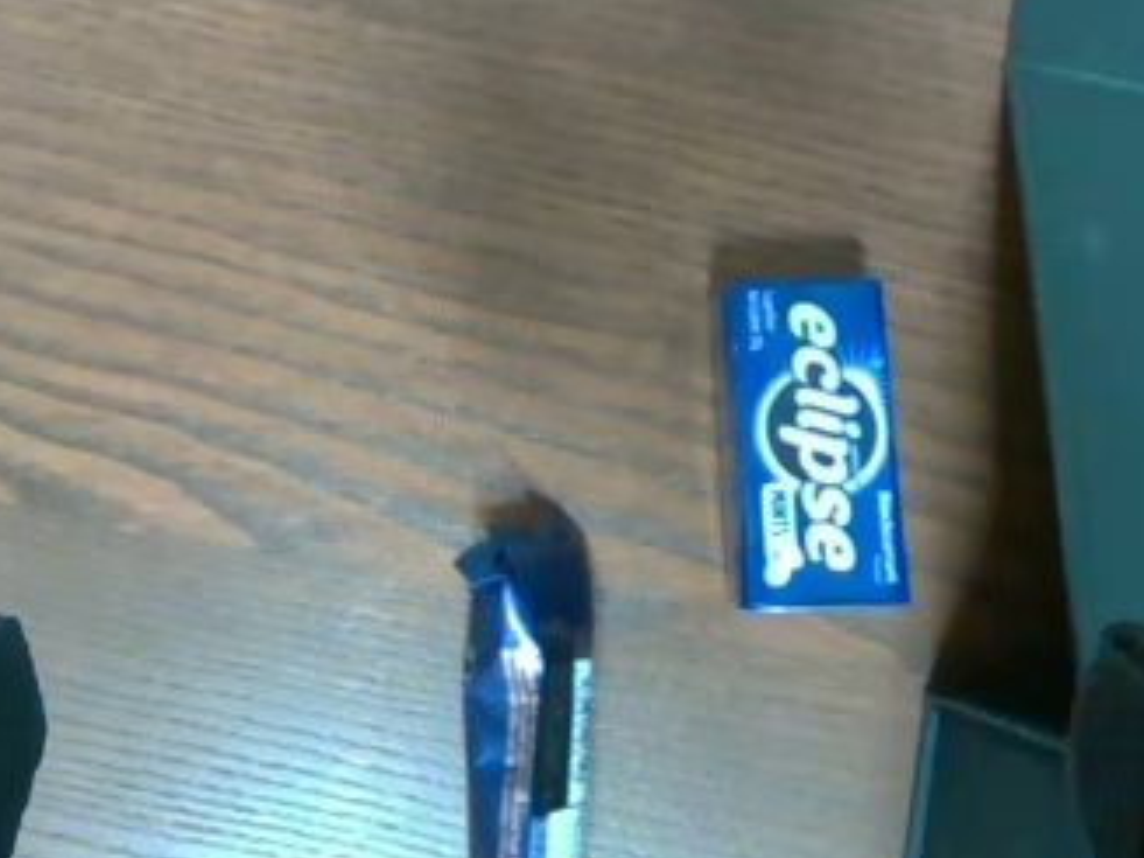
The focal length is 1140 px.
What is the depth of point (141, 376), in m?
0.29
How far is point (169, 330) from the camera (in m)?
0.29
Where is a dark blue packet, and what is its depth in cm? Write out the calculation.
Location: (526, 667)
Edge pixels: (467, 704), (590, 700)
Apparent size = √((590 - 467)² + (704 - 700)²) = 123 px
True size ≈ 2.7 cm
Depth = focal length · true size / apparent size = 1140 · 2.7 / 123 = 25.0 cm
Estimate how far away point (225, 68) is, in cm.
30.4
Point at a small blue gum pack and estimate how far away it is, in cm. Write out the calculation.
Location: (813, 506)
Edge pixels: (796, 280), (823, 608)
Apparent size = √((823 - 796)² + (608 - 280)²) = 329 px
True size ≈ 7.6 cm
Depth = focal length · true size / apparent size = 1140 · 7.6 / 329 = 26.3 cm
